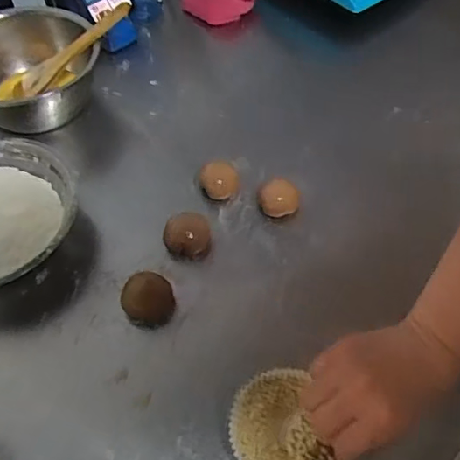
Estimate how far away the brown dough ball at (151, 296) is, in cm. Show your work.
Edge pixels: (148, 271), (148, 328)
Real span ≈ 5.6 cm
Span in pixels = 328 − 271 = 57 px
Focal length ≈ 520 px
Distance from the camera = focal length × real span ÷ span in pixels = 520 × 5.6 ÷ 57 = 51.1 cm
